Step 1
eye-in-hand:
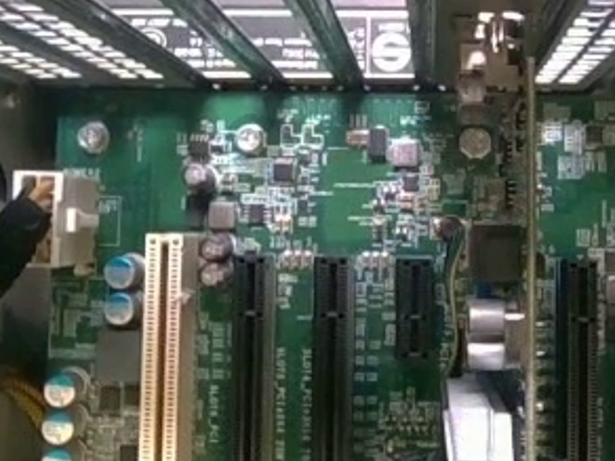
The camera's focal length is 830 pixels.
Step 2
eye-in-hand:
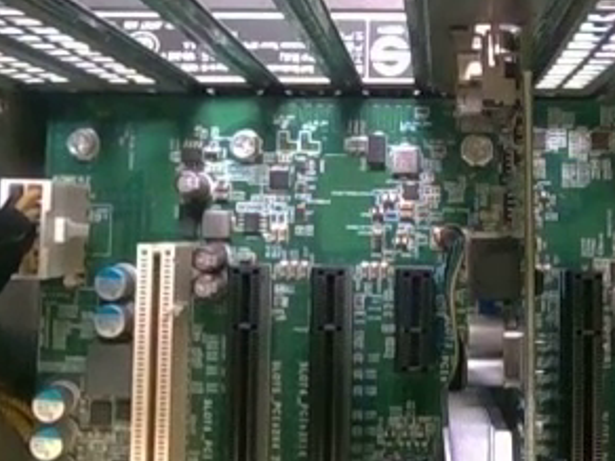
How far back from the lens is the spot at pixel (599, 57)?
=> 15.6 cm.
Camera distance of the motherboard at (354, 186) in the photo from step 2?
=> 21.1 cm.
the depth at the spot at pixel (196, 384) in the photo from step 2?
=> 21.5 cm.
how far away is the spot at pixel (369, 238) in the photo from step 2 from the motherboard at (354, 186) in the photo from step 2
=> 1.4 cm.
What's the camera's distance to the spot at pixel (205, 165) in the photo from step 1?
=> 22.0 cm.
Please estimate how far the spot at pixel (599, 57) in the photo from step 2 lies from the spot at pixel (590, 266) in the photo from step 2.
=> 6.4 cm.
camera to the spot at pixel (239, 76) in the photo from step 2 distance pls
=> 20.1 cm.
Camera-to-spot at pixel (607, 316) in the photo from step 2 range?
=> 20.0 cm.
